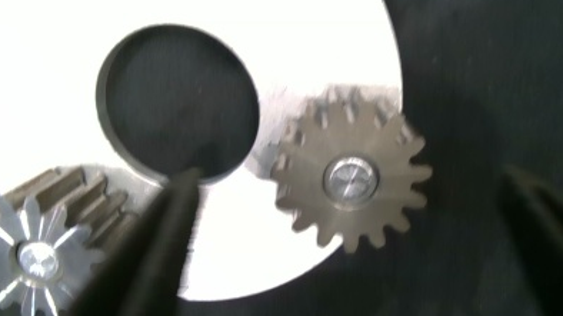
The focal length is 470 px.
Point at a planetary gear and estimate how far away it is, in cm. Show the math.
Pixel: (352, 179)
Opposite edges: (286, 134), (408, 208)
Size in the image = √((408 − 286)² + (208 − 134)²) = 143 px
Physical size ≈ 4.0 cm
Distance = focal length × physical size ÷ size in the image = 470 × 4.0 ÷ 143 = 13.1 cm
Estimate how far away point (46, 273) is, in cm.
13.2
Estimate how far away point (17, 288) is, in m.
0.133
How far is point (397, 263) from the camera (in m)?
0.171
